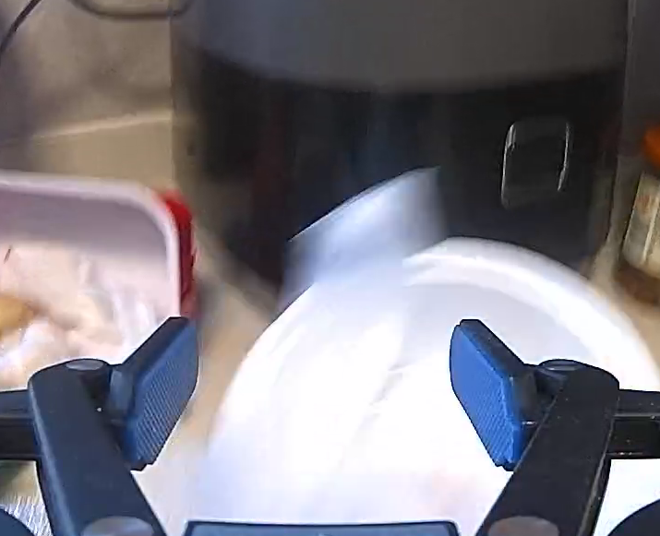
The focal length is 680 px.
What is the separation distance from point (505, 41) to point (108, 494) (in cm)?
30.5

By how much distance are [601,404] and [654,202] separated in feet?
1.235

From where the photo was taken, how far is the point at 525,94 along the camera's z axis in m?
0.334

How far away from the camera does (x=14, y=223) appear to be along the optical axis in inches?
15.37

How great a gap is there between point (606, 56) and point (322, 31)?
166 mm

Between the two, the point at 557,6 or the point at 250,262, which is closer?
the point at 557,6

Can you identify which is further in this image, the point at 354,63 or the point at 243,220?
the point at 243,220

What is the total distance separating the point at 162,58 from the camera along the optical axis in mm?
640

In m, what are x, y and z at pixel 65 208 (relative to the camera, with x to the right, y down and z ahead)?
(-0.151, -0.031, 0.373)

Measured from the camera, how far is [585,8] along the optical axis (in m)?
0.334

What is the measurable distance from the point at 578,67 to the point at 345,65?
5.12 inches

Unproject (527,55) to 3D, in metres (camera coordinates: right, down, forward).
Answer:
(0.100, -0.105, 0.325)

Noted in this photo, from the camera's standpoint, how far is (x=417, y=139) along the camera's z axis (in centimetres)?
33.0

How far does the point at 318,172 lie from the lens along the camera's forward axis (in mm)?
353

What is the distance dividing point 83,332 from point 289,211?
5.48 inches

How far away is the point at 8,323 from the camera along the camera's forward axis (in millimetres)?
382

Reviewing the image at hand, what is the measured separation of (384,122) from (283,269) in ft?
0.357

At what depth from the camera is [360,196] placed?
0.347m

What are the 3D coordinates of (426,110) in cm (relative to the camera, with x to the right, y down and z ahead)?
(4.7, -7.5, 32.2)

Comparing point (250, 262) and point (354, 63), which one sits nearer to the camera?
point (354, 63)

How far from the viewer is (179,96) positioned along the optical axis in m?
0.481
